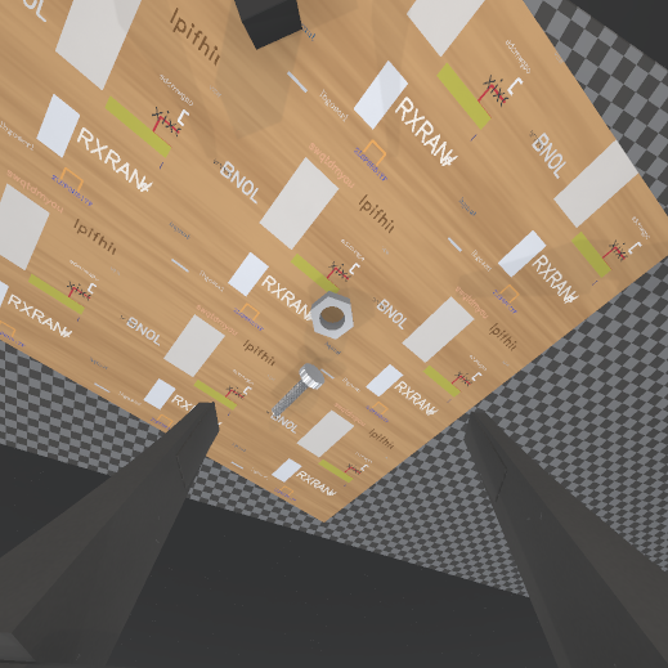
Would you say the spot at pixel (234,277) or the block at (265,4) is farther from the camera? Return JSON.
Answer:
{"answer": "spot at pixel (234,277)"}
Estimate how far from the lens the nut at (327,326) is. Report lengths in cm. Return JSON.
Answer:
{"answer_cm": 24.2}
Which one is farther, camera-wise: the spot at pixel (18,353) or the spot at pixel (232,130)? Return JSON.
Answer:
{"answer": "spot at pixel (18,353)"}
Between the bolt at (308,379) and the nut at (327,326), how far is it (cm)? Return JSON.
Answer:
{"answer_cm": 4.8}
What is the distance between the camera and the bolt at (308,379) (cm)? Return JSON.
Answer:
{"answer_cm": 24.8}
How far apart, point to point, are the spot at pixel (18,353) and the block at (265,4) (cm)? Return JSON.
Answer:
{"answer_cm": 33.8}
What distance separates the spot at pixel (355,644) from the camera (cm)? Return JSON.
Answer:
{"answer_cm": 202.7}
